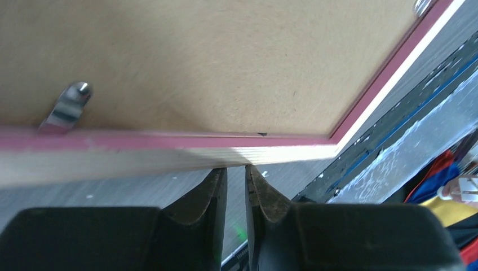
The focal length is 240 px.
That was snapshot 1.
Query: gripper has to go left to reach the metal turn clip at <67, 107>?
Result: yes
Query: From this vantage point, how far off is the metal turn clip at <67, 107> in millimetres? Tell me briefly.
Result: In this image, the depth of the metal turn clip at <67, 107> is roughly 89 mm.
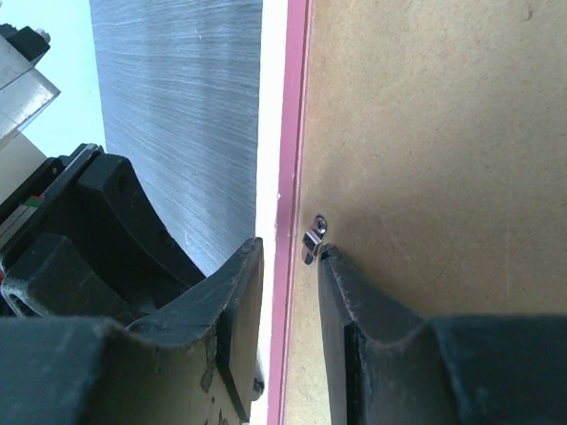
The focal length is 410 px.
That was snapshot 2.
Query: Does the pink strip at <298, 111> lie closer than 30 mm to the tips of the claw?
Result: no
